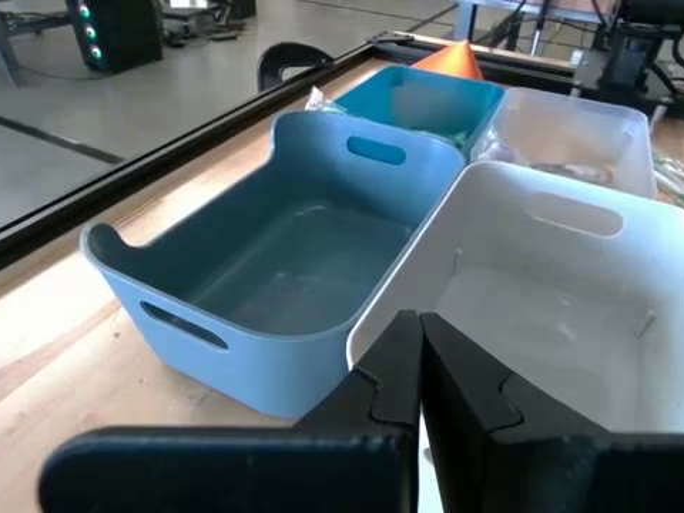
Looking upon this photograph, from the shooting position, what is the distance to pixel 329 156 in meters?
0.356

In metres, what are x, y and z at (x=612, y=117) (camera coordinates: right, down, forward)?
(0.258, -0.133, 0.422)

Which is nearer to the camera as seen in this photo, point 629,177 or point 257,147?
point 629,177

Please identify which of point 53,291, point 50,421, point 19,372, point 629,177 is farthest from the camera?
point 629,177

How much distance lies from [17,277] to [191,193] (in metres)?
0.140

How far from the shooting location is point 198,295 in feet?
0.971

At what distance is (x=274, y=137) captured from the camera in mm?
344

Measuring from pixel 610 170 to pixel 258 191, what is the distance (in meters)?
0.343

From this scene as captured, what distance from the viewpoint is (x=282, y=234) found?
351mm

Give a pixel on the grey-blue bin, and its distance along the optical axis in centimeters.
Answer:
(251, 271), 32.0 centimeters

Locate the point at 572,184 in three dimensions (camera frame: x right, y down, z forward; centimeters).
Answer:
(14.1, -4.4, 27.2)

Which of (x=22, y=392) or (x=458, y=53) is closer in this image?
(x=22, y=392)

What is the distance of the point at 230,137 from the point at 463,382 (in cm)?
46.2

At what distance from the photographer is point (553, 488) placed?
41mm

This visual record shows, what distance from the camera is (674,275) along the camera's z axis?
249 millimetres

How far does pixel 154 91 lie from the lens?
9.609 ft

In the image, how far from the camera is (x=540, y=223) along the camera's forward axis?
0.288 m

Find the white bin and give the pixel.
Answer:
(586, 308)

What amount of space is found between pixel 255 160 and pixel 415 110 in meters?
0.181

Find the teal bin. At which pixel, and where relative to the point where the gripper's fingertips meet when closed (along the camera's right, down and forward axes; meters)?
(413, 104), offset (0.060, -0.184, 0.386)
